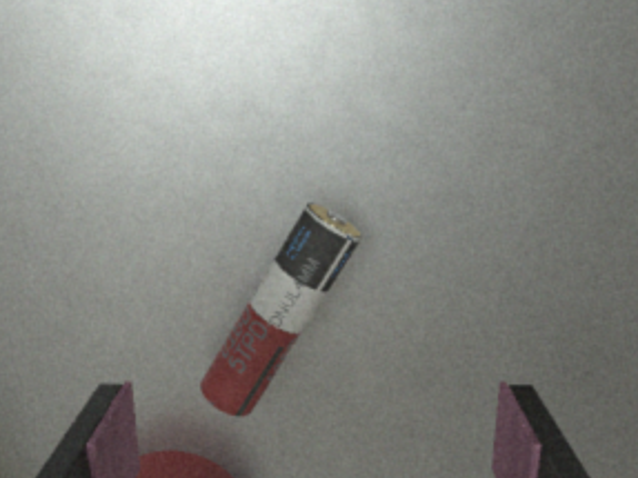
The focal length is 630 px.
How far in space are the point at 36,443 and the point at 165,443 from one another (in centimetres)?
4.3

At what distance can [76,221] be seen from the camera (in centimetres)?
18.7

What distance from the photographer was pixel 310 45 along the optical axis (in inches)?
6.81

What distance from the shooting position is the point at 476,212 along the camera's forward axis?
0.18 metres

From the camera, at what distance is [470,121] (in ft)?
0.58

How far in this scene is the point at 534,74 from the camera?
17.4 centimetres

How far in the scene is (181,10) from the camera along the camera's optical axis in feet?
0.56

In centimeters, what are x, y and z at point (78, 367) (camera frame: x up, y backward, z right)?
(-4.1, -20.0, -7.7)

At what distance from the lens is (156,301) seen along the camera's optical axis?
194 mm

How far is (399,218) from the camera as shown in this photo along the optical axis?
0.19 m

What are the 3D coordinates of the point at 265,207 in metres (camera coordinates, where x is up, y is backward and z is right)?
(0.009, -0.186, -0.016)

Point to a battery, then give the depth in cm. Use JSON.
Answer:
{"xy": [278, 310], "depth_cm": 17.5}
